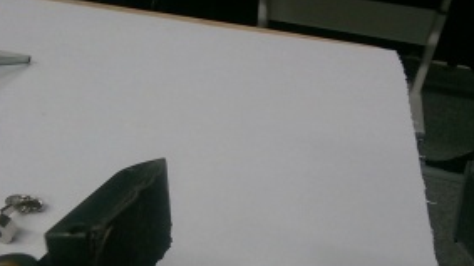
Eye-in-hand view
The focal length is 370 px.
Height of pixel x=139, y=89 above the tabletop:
0.000m.
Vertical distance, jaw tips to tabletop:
0.056m.
